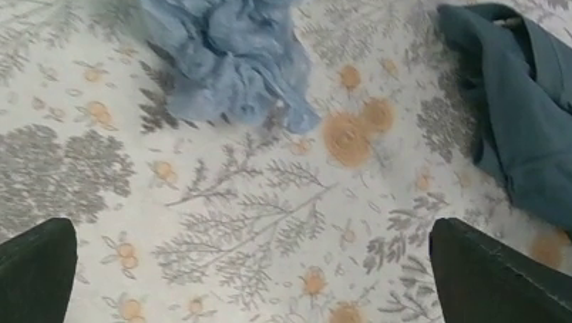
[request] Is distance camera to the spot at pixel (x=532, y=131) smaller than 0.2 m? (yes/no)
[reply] no
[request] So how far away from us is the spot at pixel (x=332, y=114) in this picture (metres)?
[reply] 0.488 m
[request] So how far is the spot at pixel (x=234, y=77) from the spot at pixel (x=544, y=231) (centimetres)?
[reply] 33.4 cm
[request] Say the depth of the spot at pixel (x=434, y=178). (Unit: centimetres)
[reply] 51.8 cm
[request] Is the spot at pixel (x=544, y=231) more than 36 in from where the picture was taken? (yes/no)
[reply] no
